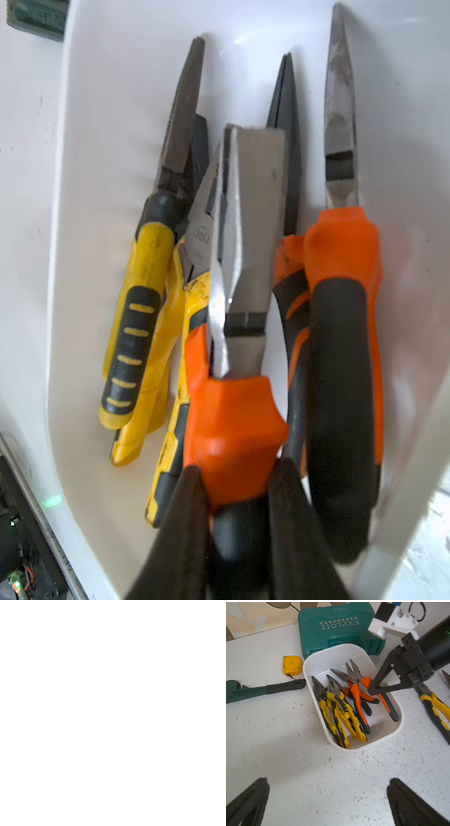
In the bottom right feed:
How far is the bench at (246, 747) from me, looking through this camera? 11.0 inches
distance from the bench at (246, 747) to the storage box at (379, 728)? 12.5 inches
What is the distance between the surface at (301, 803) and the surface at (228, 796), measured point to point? 6.0 inches
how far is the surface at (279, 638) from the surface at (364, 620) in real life 11.3 inches
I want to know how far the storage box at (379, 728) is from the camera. 12.2 inches
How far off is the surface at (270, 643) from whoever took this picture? 16.1 inches
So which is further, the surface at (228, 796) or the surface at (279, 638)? The surface at (279, 638)
